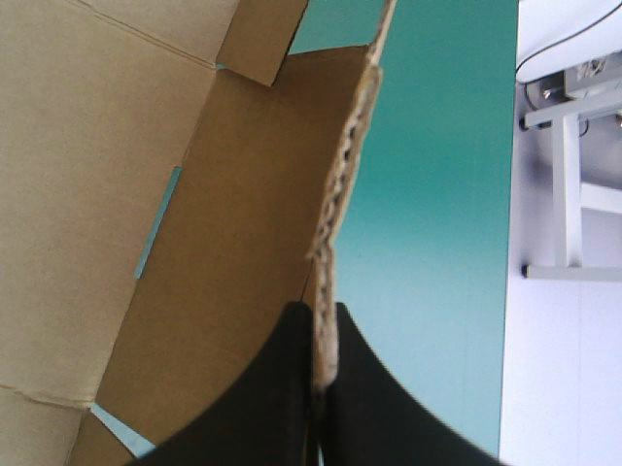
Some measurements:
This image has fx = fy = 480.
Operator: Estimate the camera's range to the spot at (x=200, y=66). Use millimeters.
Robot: 284 millimeters
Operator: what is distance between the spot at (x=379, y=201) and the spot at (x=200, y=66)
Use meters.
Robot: 0.162 meters
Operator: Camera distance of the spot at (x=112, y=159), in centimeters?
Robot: 26.2 centimeters
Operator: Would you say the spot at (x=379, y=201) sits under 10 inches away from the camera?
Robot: No
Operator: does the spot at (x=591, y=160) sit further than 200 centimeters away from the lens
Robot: No
